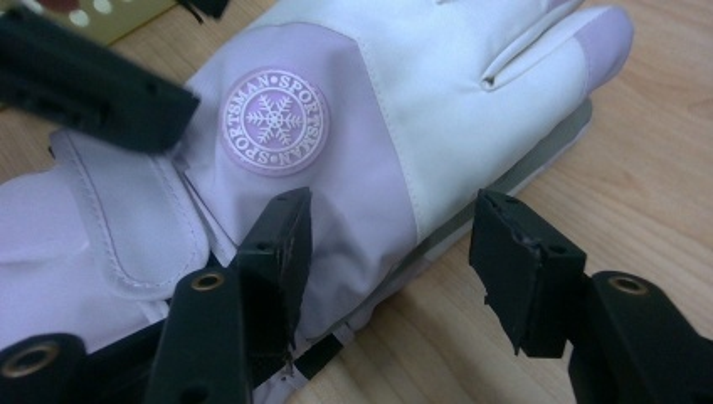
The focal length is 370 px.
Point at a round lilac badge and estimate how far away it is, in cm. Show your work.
Pixel: (276, 122)
Opposite edges: (222, 122), (327, 122)
Apparent size = 327 - 222 = 105 px
Actual size ≈ 2.3 cm
Depth = focal length · actual size / apparent size = 370 · 2.3 / 105 = 8.1 cm
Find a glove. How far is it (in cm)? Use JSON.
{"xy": [379, 103], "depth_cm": 8.9}
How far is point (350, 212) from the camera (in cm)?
8.7
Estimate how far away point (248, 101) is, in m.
0.083
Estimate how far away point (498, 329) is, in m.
0.134
